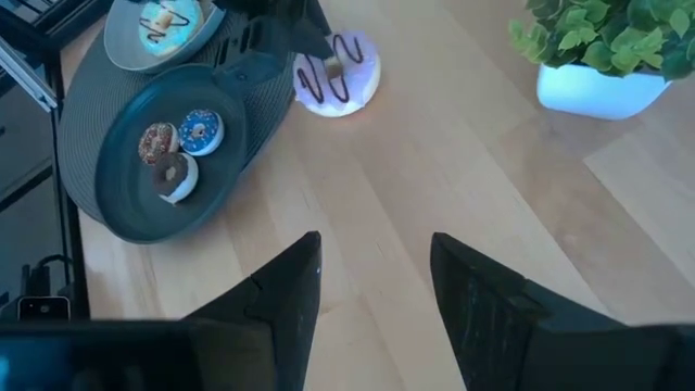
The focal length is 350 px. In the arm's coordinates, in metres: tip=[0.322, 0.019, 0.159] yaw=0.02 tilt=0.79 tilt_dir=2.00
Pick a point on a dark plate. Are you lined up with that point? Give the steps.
Dark plate: at (129, 212)
Spot straight below the gripper: (447, 294)
Offset right in the image ≈ -0.307 m
Offset up in the image ≈ 0.088 m
Image right, in the arm's axes = (cos(yaw), sin(yaw)) = (cos(0.02), sin(0.02)) = (1.000, 0.020)
Image up, in the arm's axes = (-sin(yaw), cos(yaw)) = (-0.020, 1.000)
Move = offset right × image right + offset up × image up = -0.307 × (1.000, 0.020) + 0.088 × (-0.020, 1.000) = (-0.309, 0.082) m
New position = tip + move = (0.322, 0.019) + (-0.309, 0.082) = (0.013, 0.101) m
Length of the move = √((-0.309)² + 0.082²) = 0.320 m
Lined up (within 0.02 m)? 0.320 ≥ 0.02, so no
